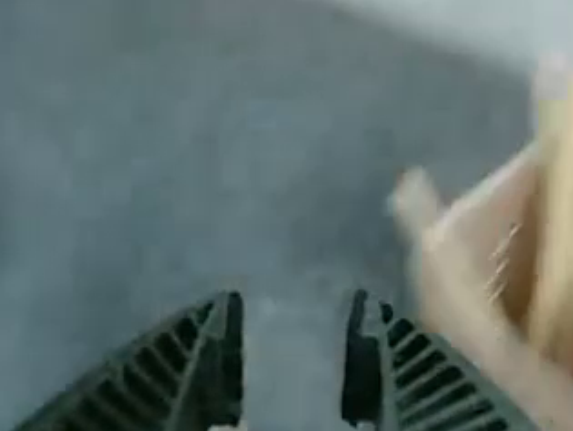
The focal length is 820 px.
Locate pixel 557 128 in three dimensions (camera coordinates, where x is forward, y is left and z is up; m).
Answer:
(0.219, -0.073, 0.024)

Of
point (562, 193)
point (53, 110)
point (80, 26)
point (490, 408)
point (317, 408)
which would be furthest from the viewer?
point (80, 26)

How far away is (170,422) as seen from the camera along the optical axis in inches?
3.85

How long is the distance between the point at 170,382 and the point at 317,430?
0.245 metres

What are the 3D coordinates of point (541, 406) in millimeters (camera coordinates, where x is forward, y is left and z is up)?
(198, -60, -45)

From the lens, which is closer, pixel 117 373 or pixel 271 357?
pixel 117 373

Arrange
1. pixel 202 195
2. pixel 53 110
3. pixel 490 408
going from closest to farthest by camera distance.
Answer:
1. pixel 490 408
2. pixel 202 195
3. pixel 53 110

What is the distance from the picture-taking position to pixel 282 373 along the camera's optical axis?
1.166 ft

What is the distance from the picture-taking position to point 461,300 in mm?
198

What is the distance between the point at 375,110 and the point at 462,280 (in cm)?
27.7

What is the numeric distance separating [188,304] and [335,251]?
0.075 m

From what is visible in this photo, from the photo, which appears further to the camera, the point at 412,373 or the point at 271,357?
the point at 271,357

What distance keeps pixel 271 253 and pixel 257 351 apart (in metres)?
0.054

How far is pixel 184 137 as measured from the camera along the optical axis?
45.1 cm

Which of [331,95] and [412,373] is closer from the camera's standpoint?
[412,373]

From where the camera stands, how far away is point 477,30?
0.499m

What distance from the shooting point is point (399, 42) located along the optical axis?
0.507 metres

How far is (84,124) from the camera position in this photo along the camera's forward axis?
1.499ft

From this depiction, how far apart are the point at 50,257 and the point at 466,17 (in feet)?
0.930

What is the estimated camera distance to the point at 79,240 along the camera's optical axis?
1.318ft

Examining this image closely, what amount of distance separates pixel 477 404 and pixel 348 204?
1.051ft

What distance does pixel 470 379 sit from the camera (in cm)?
10.3

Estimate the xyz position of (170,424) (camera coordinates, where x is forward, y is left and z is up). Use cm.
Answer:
(9.8, 1.3, -2.4)
